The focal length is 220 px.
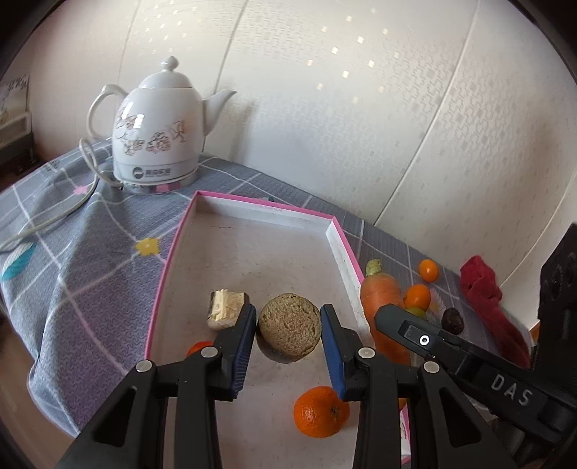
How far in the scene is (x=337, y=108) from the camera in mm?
305

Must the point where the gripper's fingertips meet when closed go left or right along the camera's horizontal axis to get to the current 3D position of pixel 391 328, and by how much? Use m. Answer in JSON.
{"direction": "right", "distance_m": 0.061}

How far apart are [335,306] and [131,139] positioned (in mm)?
317

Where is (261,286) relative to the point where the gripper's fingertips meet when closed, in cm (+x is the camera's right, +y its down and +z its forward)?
(-2.4, -0.1, 8.2)

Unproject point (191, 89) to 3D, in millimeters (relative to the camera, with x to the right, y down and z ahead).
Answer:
(-133, -226, 228)

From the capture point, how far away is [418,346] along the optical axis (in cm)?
9.4

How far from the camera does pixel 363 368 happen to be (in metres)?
0.071

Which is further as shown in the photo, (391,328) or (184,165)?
(184,165)

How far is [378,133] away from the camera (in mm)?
307

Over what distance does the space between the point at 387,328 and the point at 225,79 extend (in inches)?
18.12

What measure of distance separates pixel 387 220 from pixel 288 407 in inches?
14.27

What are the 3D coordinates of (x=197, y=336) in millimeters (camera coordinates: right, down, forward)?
(-70, 66, 155)

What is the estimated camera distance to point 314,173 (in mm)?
384

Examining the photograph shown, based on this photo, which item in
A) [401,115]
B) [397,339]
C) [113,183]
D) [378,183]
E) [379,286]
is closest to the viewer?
[397,339]

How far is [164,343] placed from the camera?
0.140 meters

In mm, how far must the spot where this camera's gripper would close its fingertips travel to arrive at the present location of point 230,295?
52

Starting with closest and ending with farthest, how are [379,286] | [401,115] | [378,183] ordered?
1. [379,286]
2. [401,115]
3. [378,183]

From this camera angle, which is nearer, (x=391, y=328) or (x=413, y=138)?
(x=391, y=328)

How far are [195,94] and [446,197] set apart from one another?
44.6 centimetres

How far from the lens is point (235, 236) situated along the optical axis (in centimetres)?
25.1

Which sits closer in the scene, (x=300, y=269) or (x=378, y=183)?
(x=300, y=269)

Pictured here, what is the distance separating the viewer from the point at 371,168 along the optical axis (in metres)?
0.346

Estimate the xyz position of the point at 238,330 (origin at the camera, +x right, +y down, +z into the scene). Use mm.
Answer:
(-22, 35, 94)

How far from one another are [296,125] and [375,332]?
0.347 meters

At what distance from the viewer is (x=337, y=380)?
72 mm

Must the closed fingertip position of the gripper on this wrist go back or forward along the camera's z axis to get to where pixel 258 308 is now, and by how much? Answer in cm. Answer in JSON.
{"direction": "forward", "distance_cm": 6.2}

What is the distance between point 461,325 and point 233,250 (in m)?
0.326
